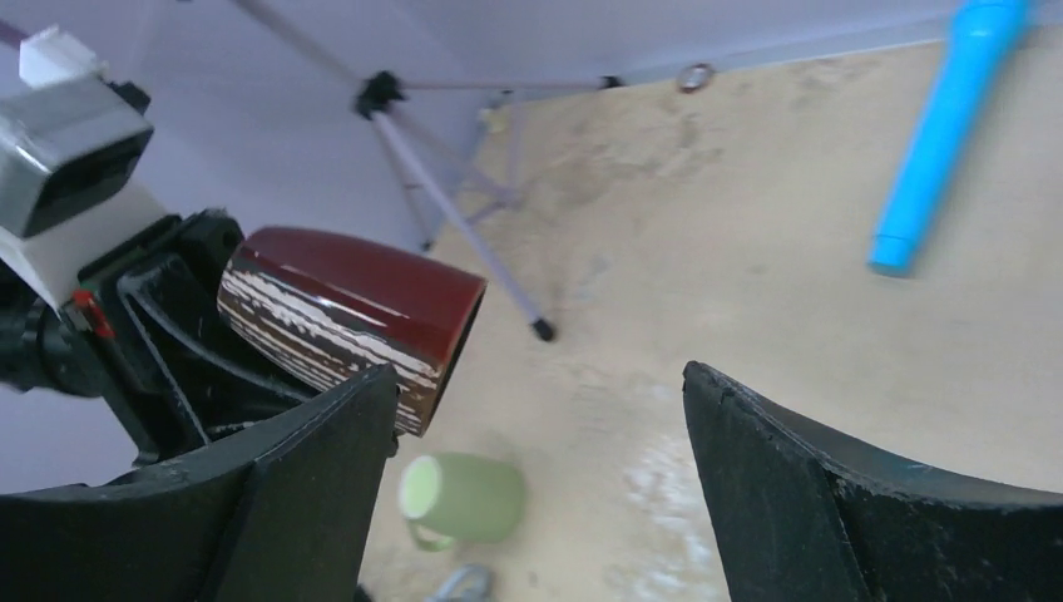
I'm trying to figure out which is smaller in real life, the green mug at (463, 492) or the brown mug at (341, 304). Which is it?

The brown mug

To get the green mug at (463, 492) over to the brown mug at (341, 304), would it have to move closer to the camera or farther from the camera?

Closer

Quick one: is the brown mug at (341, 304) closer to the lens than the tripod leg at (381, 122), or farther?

Closer

